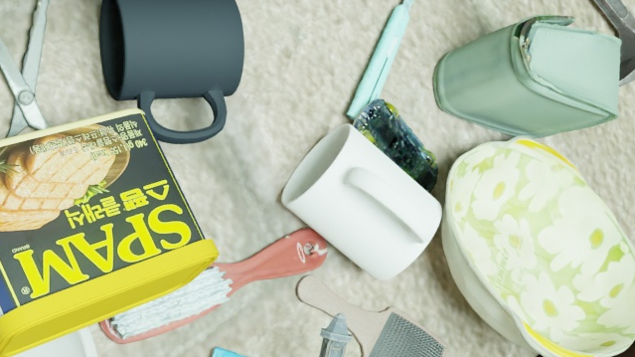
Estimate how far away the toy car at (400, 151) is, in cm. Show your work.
Opposite edges: (362, 109), (438, 174)
True size ≈ 7.6 cm
Size in the image = sqrt((438 - 362)^2 + (174 - 109)^2) = 100 px
Focal length ≈ 910 px
Depth = focal length * true size / size in the image = 910 * 7.6 / 100 = 69.2 cm
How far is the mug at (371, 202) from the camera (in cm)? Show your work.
Opposite edges: (306, 154), (423, 250)
True size ≈ 10.7 cm
Size in the image = sqrt((423 - 306)^2 + (250 - 154)^2) = 151 px
Depth = focal length * true size / size in the image = 910 * 10.7 / 151 = 64.5 cm
